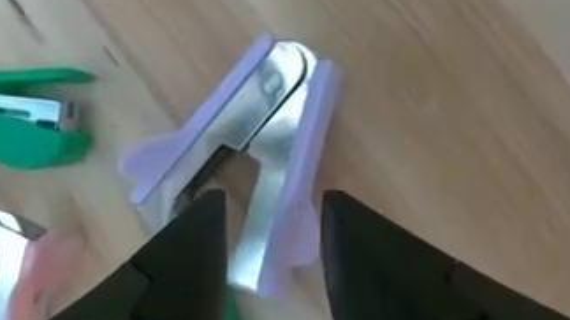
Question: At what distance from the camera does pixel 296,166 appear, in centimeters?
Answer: 12.4 cm

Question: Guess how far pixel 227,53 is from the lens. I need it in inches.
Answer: 5.5 in

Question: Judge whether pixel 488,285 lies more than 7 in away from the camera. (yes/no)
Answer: No

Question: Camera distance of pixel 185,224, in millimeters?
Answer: 88 mm

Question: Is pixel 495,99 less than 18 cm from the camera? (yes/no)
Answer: Yes

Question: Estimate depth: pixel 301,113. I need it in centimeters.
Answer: 12.6 cm

